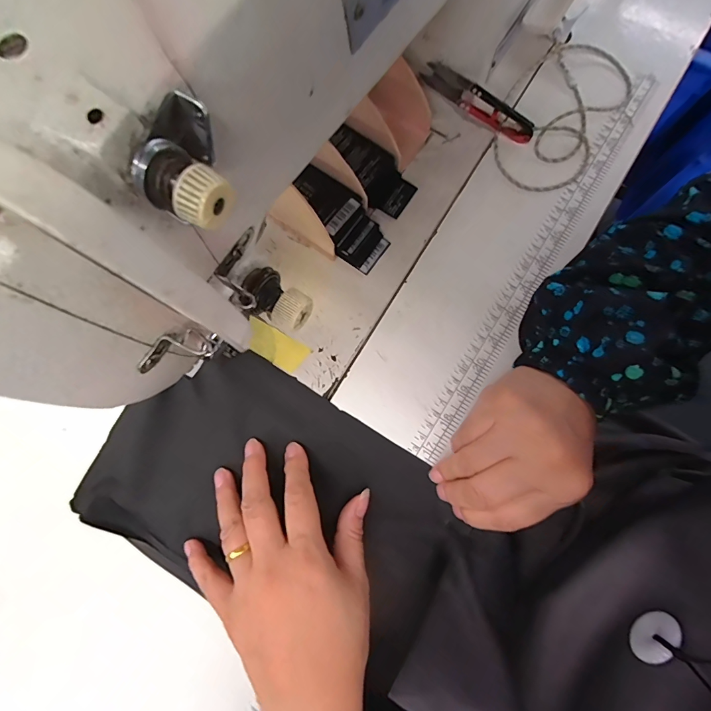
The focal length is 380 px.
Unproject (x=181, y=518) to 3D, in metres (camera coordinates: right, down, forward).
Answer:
(-0.129, 0.121, 0.286)

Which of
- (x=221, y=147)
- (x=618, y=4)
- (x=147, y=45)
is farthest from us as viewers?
(x=618, y=4)

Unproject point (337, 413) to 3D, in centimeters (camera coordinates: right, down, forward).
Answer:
(-1.4, 4.5, 30.0)

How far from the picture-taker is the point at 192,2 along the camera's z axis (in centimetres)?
10.2

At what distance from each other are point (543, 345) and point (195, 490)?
0.27m

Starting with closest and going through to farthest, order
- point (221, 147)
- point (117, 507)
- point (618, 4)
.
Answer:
point (221, 147)
point (117, 507)
point (618, 4)

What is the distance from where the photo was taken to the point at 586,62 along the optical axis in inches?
13.65

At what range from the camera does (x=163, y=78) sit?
102 mm

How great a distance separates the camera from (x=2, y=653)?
0.923 ft

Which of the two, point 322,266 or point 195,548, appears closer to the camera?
point 195,548

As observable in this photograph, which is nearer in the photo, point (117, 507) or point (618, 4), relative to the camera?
point (117, 507)

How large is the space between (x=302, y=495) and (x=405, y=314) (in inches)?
6.24

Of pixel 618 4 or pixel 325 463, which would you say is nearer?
pixel 325 463

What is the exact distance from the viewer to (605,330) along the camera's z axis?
0.802 feet

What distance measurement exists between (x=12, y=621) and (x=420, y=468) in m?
0.33

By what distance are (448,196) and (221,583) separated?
34.2cm

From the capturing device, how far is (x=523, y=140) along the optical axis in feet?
1.08

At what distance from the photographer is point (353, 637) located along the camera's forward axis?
229 mm

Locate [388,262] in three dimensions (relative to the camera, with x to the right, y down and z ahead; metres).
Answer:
(0.028, -0.077, 0.319)

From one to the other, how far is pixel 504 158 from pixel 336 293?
190 mm

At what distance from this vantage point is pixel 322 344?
0.31 metres

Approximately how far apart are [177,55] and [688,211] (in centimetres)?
31.4

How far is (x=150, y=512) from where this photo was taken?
0.942 ft
